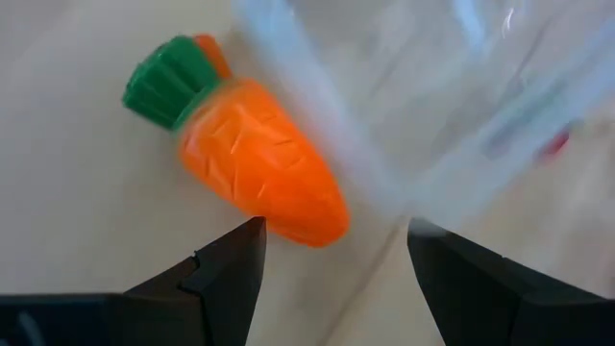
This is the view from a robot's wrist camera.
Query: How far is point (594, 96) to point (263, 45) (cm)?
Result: 29.2 cm
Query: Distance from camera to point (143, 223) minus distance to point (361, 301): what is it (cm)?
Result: -3.3 cm
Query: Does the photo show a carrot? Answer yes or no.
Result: yes
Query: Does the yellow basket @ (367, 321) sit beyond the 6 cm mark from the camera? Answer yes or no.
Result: not in view
